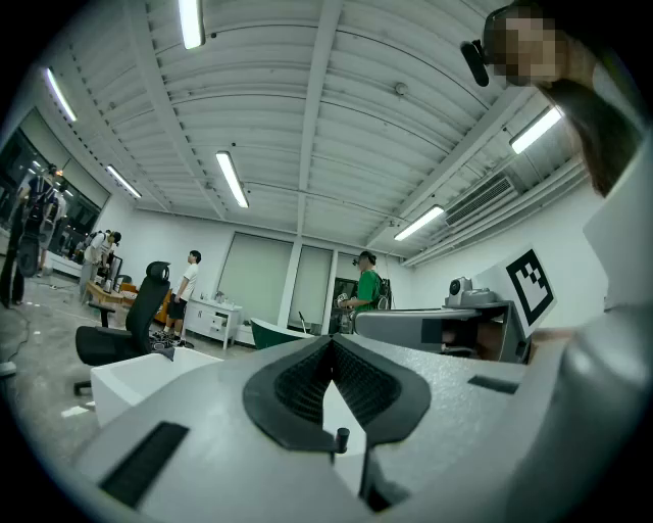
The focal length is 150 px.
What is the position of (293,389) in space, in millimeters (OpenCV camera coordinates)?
(-24, 89, 86)

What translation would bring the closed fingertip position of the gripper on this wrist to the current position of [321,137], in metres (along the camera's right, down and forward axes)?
(-0.078, -1.521, 1.446)

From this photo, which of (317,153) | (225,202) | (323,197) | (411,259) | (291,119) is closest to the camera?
(291,119)

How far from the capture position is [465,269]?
8.359ft

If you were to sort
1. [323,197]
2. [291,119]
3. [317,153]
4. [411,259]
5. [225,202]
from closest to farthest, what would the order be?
[291,119] < [317,153] < [323,197] < [225,202] < [411,259]

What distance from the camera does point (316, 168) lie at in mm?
2011

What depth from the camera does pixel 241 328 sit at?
281.4cm

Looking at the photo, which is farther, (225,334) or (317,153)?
(225,334)

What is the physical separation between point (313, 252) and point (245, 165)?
2.437m

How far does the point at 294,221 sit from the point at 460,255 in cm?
379.8

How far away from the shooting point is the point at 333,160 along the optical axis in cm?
186.3

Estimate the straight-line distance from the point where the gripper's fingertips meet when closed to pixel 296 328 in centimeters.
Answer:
356.8

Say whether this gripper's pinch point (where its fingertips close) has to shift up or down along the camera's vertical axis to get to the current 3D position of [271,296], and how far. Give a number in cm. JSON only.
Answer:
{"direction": "down", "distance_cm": 76.8}

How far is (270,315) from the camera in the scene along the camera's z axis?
3.184 meters

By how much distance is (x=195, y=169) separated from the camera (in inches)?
72.85

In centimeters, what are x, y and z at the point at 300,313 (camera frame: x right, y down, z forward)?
(-61.1, 118.7, 332.6)

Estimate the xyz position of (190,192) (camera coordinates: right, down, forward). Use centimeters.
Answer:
(-309.8, -152.8, 262.7)

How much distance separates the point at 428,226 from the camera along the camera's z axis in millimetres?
2809

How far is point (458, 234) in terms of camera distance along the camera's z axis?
7.805ft

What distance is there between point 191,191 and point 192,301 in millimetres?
2380

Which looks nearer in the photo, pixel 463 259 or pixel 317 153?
pixel 317 153

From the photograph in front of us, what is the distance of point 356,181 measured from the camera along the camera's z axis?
215.7 centimetres

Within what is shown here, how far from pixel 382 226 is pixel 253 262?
3002 millimetres

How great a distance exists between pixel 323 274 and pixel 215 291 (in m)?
2.569

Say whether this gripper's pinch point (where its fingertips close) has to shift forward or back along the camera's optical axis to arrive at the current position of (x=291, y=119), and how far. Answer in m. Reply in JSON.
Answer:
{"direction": "forward", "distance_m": 1.235}

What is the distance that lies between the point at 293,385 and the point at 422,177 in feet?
8.329

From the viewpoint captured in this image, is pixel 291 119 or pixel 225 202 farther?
pixel 225 202
